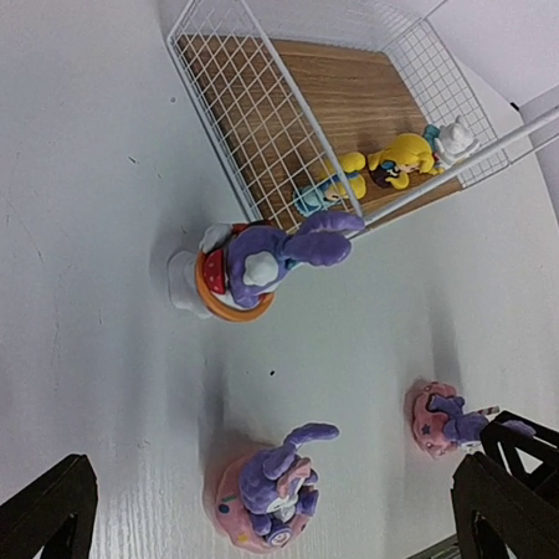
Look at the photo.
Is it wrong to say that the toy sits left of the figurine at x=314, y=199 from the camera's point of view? no
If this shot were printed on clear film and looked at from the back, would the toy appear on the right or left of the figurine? right
